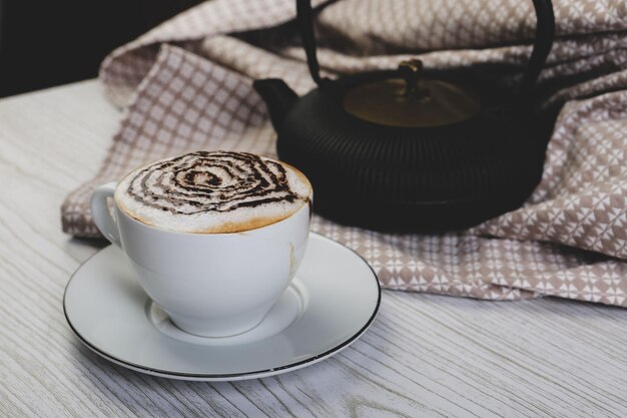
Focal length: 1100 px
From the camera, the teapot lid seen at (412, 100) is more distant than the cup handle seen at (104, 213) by 9 cm.
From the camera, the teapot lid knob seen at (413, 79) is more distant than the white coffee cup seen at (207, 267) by 16 cm.
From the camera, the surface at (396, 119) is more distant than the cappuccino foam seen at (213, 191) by 13 cm.
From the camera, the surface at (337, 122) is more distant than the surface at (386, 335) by 9 cm.
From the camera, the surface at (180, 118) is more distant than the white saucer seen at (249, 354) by 31 cm.
